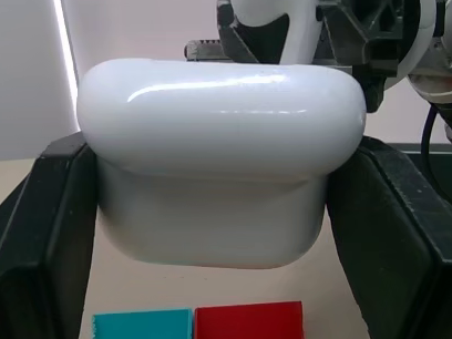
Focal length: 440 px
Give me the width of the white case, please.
The white case: about 1.7 inches.

